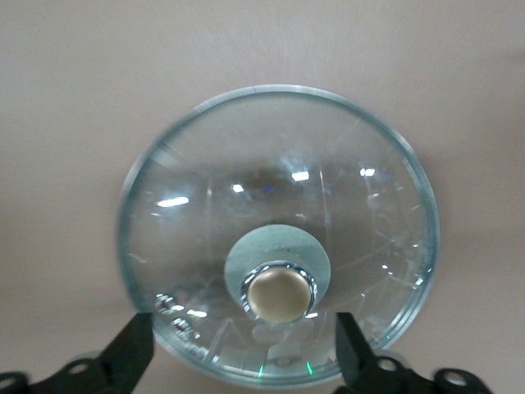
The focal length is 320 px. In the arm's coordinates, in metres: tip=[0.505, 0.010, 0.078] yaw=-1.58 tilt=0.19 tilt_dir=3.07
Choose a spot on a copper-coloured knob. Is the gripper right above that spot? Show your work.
Copper-coloured knob: pixel (280, 296)
Spot straight below the gripper: (247, 301)
Error right in the picture: about 0.019 m
Error up in the picture: about 0.003 m
Picture right, in the arm's axes = (cos(yaw), sin(yaw)) = (cos(-1.58), sin(-1.58)) = (-0.009, -1.000)
Picture up, in the arm's axes = (-sin(yaw), cos(yaw)) = (1.000, -0.009)
Move = error right * picture right + error up * picture up = 0.019 * (-0.009, -1.000) + 0.003 * (1.000, -0.009) = (0.003, -0.019) m
New position = tip + move = (0.505, 0.010) + (0.003, -0.019) = (0.508, -0.009) m
Distance to move = sqrt(0.003^2 + (-0.019)^2) = 0.019 m
Lined up (within 0.02 m)? 0.019 < 0.02, so yes
